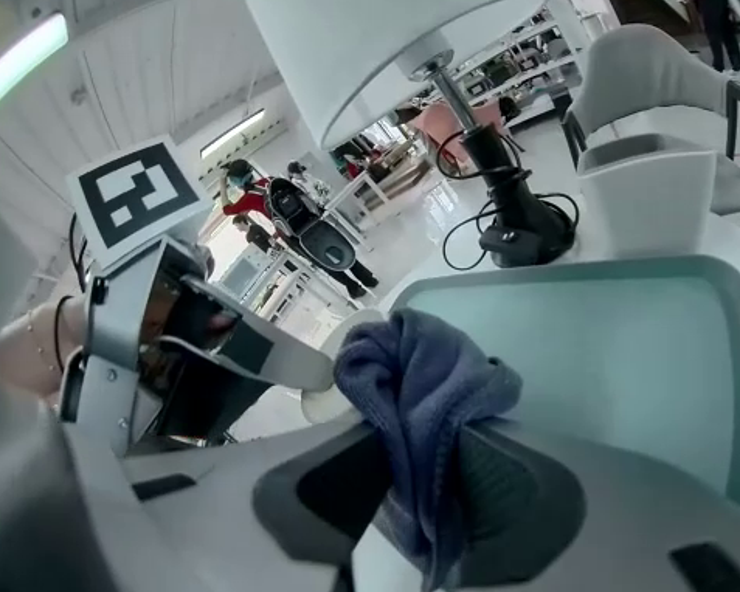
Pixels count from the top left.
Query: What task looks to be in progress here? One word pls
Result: Folding
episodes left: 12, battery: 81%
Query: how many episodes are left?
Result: There are 12 episodes left.
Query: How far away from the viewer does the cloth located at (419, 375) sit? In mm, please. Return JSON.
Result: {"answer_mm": 94}
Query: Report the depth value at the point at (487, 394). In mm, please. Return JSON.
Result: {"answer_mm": 88}
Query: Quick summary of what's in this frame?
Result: A gripper holds a bunched-up blue cloth over a white table with a pale green tray and a lamp, with people and chairs in the room behind.
